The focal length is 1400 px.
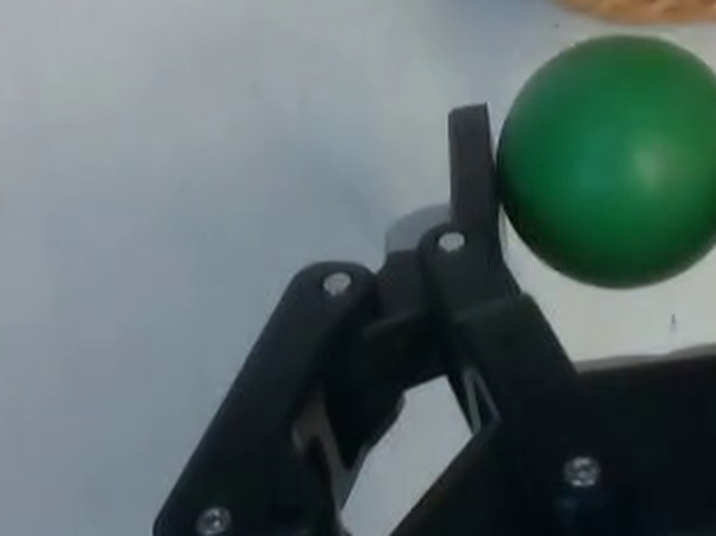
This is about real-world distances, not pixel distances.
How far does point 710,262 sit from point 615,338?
37 mm

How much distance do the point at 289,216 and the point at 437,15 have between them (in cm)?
7.4

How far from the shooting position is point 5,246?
42.8 cm

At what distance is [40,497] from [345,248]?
0.448 ft

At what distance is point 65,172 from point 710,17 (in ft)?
0.630

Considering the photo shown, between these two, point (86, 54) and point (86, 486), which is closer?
point (86, 54)

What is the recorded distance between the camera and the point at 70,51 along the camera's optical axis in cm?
40.1

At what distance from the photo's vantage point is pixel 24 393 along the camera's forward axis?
0.449 meters

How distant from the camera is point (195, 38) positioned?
397 millimetres

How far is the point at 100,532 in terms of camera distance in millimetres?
469

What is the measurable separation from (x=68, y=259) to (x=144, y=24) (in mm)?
77

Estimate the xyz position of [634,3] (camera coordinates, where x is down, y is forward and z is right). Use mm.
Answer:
(-61, 323, 63)

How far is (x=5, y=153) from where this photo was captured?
41.6 centimetres

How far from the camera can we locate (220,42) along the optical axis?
0.396 metres

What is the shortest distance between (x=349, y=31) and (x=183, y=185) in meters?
0.068

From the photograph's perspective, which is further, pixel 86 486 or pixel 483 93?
pixel 86 486

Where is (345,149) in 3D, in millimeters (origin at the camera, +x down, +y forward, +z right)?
(-34, 406, -4)

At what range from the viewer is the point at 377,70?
396 millimetres

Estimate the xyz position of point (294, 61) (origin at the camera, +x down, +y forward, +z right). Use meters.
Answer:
(-0.057, 0.397, -0.017)

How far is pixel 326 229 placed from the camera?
0.416 meters
